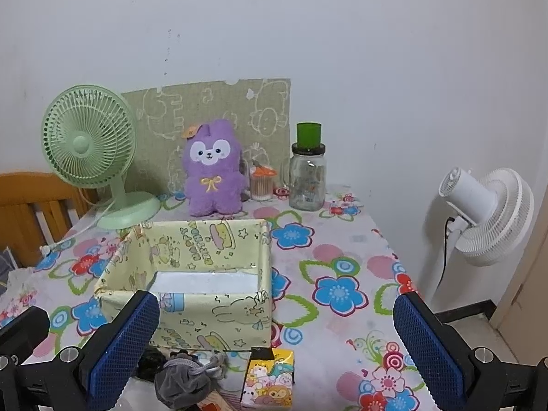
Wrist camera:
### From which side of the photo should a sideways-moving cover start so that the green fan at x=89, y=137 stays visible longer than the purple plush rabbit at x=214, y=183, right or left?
right

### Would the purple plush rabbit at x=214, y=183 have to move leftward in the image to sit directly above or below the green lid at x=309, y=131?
no

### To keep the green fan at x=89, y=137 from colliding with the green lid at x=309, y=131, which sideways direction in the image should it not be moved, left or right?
right

